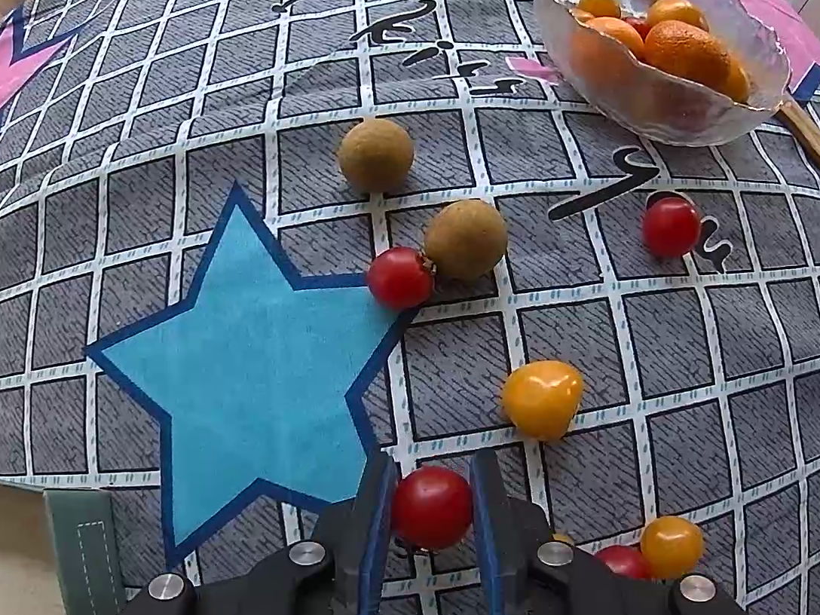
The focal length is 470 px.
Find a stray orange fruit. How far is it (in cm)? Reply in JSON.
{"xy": [668, 8], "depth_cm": 16.4}
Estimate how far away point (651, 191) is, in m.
0.168
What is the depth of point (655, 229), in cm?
15.4
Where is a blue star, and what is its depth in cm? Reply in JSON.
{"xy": [254, 372], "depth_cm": 14.7}
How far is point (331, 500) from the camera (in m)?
0.139
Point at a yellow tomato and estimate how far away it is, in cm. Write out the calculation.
Location: (543, 393)
Edges: (530, 436), (549, 360)
Span in pixels = √((549 − 530)² + (436 − 360)²) = 78 px
Real span ≈ 2.3 cm
Depth = focal length × real span / span in pixels = 470 × 2.3 / 78 = 13.9 cm
